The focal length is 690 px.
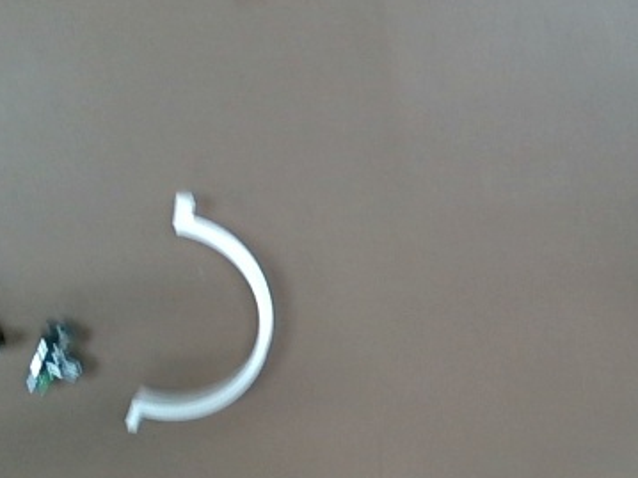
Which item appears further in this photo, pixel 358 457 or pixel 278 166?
pixel 358 457

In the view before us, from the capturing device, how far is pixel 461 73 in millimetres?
520

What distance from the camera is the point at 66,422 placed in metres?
0.578

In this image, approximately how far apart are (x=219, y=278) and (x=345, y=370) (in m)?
0.127

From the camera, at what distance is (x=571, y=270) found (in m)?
0.543

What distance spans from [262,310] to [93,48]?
23.3 centimetres

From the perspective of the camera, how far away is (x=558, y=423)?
56.3 cm

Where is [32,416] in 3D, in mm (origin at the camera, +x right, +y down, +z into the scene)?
(-236, 148, 578)

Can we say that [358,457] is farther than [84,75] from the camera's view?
Yes

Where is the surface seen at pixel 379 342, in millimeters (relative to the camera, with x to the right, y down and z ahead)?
(50, 84, 557)

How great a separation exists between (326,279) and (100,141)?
203 mm

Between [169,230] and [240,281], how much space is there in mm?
68

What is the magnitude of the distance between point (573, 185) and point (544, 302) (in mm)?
97

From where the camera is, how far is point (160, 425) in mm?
576

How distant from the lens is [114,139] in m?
0.539

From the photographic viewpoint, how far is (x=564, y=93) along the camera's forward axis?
1.705ft

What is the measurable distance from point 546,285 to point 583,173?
93mm

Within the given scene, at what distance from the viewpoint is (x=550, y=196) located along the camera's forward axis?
533 millimetres

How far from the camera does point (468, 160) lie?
1.741 feet

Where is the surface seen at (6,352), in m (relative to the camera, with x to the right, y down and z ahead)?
(-0.253, 0.093, 0.569)
